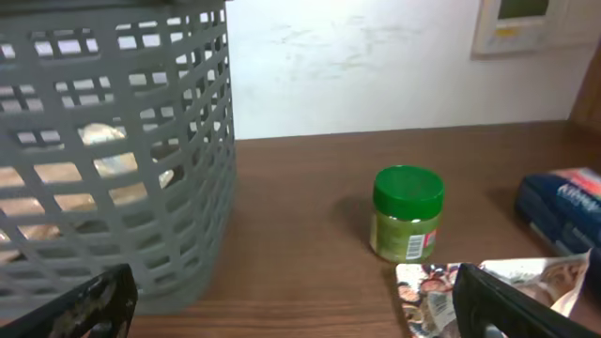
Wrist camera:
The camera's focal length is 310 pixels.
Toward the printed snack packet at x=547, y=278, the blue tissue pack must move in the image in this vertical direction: down.
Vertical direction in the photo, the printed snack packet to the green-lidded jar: up.
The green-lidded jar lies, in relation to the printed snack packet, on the left side of it in the image.
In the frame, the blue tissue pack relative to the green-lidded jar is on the right.
